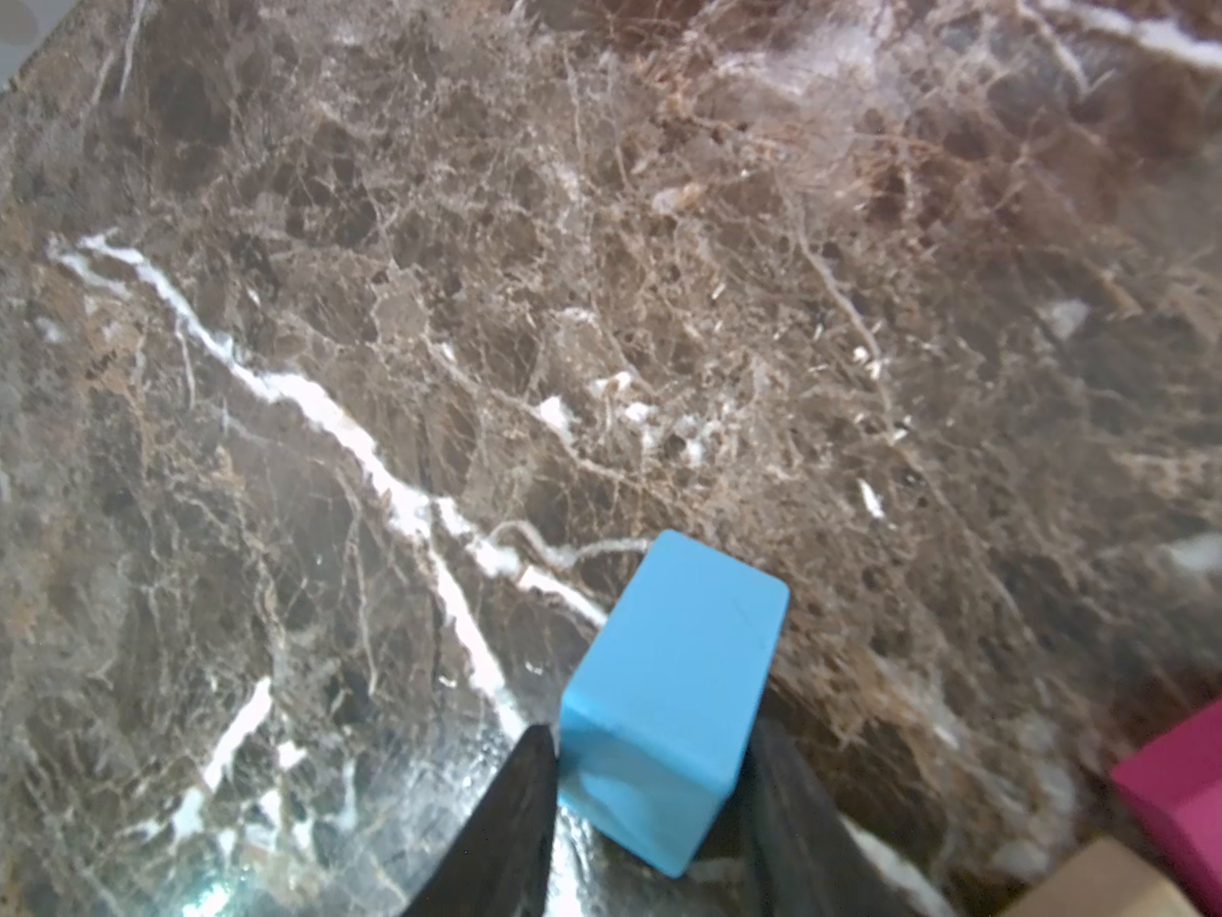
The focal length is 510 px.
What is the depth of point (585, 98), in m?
0.13
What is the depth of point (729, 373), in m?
0.11
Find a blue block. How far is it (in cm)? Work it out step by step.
Pixel: (661, 698)
Edges: (590, 648), (747, 742)
Apparent size = √((747 − 590)² + (742 − 648)²) = 183 px
Real size ≈ 2.9 cm
Distance from the camera = focal length × real size / apparent size = 510 × 2.9 / 183 = 8.1 cm
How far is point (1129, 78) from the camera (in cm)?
10.5
